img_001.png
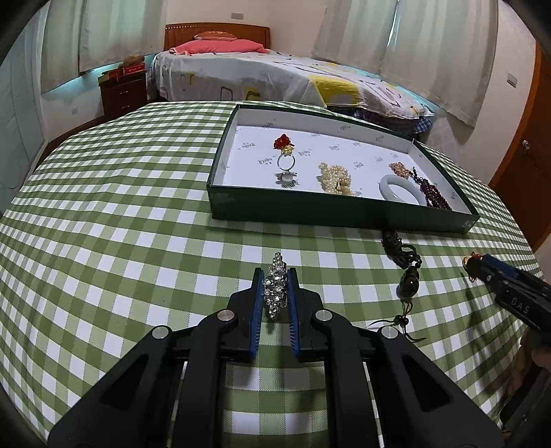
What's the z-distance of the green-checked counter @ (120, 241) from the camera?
13.8 cm

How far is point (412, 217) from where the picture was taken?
17.5 cm

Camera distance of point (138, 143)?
24.4 cm

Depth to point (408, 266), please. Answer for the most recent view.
15.9 cm

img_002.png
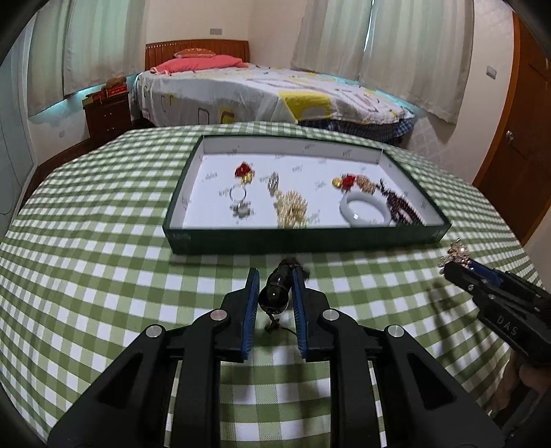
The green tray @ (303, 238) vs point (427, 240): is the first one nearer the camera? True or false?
true

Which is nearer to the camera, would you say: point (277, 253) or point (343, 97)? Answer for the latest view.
point (277, 253)

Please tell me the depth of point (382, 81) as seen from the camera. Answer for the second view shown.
127.9 cm

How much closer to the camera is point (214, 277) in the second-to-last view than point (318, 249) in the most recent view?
6.1 cm

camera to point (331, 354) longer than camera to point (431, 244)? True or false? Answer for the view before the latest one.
false

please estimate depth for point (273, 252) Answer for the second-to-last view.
15.5 cm

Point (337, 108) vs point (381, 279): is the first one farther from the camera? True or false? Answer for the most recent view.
true

